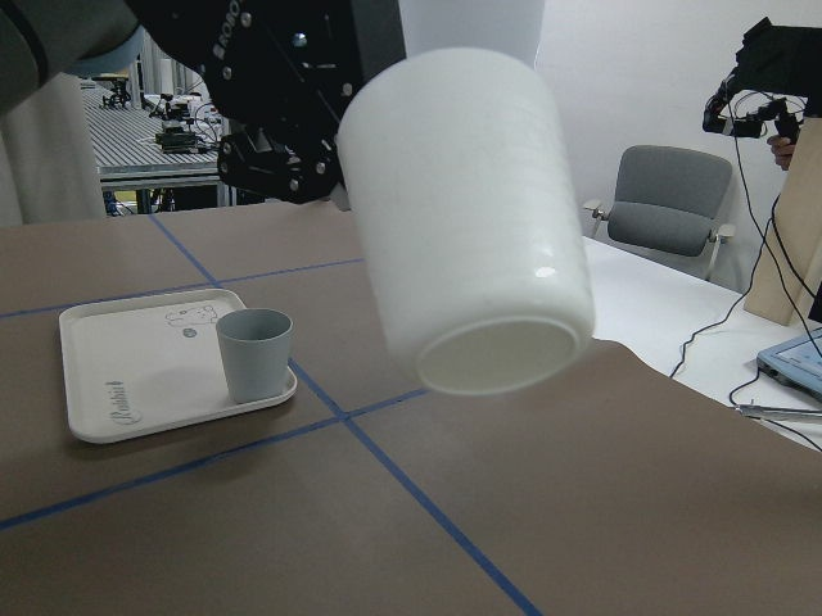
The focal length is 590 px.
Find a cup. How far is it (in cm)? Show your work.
Pixel: (252, 334)
Opposite edges: (251, 310), (267, 397)
Size in pixels = sqrt((267 - 251)^2 + (397 - 310)^2) = 88 px
True size ≈ 9.5 cm
Depth = focal length * true size / size in pixels = 590 * 9.5 / 88 = 63.7 cm
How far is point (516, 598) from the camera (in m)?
0.43
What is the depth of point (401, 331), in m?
0.20
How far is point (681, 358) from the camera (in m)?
1.03
